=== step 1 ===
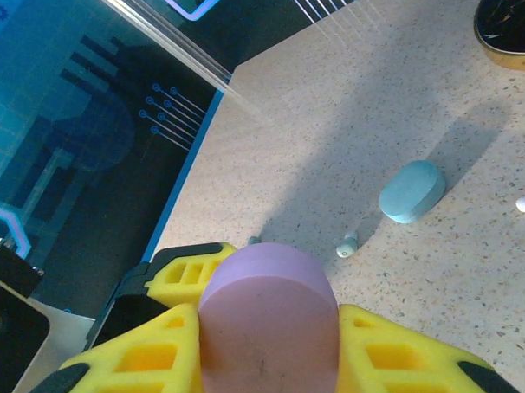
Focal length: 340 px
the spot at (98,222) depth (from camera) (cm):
70.7
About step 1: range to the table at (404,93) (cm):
38.7
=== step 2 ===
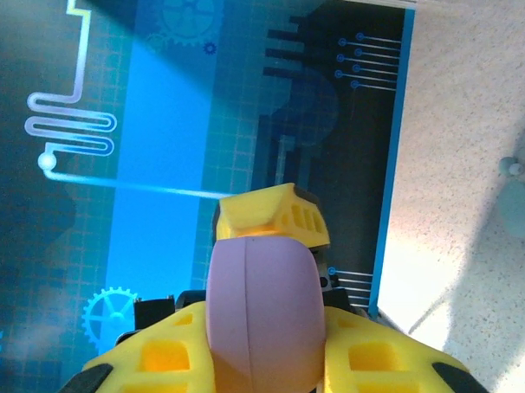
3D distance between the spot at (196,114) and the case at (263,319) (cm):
74.0
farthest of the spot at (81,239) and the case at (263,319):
spot at (81,239)
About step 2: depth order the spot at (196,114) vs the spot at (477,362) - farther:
spot at (196,114)
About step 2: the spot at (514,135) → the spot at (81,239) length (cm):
80.8
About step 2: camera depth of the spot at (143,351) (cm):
6.6
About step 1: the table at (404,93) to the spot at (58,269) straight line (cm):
67.8
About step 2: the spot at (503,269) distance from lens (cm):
36.5
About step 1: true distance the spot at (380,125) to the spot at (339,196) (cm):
9.5
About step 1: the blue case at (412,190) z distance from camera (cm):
29.2
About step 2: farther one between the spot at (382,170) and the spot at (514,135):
spot at (382,170)
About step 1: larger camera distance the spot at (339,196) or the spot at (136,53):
spot at (136,53)
